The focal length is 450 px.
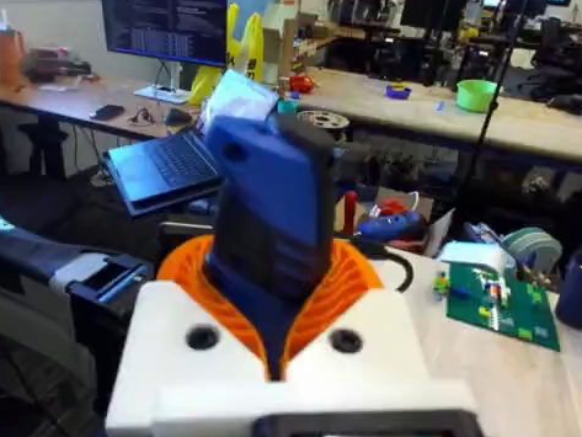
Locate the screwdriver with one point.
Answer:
[273,219]

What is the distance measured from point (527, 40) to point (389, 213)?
6.97 m

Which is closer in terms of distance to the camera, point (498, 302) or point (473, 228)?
point (498, 302)

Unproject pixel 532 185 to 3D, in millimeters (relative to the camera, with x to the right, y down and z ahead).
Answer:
(1337, -186, 2600)

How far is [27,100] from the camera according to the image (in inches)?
69.91

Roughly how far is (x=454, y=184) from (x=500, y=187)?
1.444 ft

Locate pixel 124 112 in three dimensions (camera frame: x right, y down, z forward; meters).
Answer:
(-0.666, -0.425, 1.757)

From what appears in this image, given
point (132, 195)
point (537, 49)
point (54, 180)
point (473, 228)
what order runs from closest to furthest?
1. point (132, 195)
2. point (473, 228)
3. point (54, 180)
4. point (537, 49)

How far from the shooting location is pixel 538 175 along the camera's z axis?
2.76 meters

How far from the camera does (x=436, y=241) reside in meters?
1.05

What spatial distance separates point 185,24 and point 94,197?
139.4cm

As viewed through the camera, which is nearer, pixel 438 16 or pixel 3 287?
pixel 3 287

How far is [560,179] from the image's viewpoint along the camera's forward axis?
2720 millimetres

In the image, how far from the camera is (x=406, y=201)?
3.994 feet

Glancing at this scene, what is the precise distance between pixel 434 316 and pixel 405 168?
239.2 cm

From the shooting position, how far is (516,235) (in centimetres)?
106.9

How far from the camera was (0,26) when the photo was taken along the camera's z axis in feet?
6.09

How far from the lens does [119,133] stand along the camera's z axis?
63.36 inches
